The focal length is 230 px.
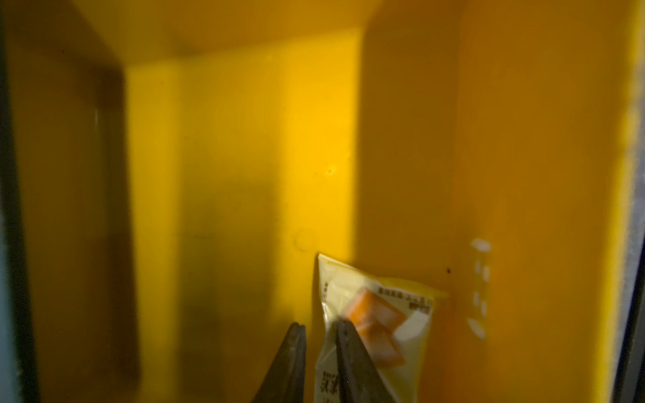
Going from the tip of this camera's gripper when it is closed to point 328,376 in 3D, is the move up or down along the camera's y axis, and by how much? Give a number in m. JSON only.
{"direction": "down", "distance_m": 0.018}

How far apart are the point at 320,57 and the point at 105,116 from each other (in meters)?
0.123

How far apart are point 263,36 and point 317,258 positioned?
98 mm

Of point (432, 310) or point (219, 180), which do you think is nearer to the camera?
point (432, 310)

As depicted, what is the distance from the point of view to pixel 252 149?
0.110 m

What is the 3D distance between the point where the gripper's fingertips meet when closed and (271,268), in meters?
0.036

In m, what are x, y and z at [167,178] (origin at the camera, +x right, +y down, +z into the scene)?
(-0.083, -0.013, 0.122)

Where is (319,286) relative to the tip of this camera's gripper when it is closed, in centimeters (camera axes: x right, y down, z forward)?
(0.0, -1.5, 0.7)

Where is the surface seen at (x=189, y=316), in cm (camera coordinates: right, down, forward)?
(-7.3, 5.8, 12.5)

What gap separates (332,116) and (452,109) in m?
0.050

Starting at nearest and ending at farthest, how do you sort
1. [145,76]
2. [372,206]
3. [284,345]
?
1. [284,345]
2. [372,206]
3. [145,76]

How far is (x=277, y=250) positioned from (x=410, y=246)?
0.201ft

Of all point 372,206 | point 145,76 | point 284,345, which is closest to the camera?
point 284,345

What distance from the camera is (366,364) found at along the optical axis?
67mm

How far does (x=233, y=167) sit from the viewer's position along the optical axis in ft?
0.370

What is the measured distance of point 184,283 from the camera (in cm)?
12.4

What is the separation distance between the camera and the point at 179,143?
119mm

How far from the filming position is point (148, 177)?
124 millimetres

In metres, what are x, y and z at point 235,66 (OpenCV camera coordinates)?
(-0.041, -0.062, 0.109)

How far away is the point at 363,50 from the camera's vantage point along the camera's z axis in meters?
0.097

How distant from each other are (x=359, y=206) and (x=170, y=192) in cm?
10.1

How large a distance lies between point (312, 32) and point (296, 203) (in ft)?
0.235

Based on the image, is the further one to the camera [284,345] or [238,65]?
[238,65]

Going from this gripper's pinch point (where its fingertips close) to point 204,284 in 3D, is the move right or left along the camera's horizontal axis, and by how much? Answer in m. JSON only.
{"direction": "left", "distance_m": 0.063}

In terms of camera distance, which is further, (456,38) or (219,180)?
(219,180)

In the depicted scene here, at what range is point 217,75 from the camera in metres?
0.111

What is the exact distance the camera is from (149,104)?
0.121 meters
